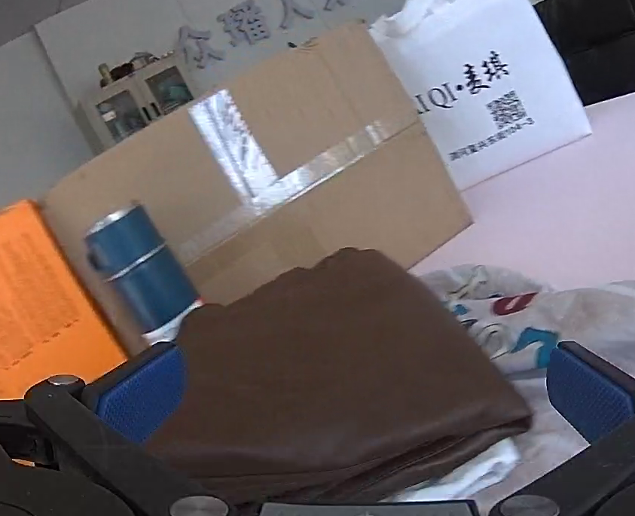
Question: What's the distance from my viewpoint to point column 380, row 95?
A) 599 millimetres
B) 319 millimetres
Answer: A)

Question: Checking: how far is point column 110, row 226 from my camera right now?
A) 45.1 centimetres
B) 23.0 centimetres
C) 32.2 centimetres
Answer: A)

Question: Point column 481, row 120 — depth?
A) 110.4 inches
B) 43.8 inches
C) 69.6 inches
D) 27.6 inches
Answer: D)

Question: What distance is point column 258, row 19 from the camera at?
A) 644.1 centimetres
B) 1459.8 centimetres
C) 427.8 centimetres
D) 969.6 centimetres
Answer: C)

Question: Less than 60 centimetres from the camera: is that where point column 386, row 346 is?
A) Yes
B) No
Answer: A)

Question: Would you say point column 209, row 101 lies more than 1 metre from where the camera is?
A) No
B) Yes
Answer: A)

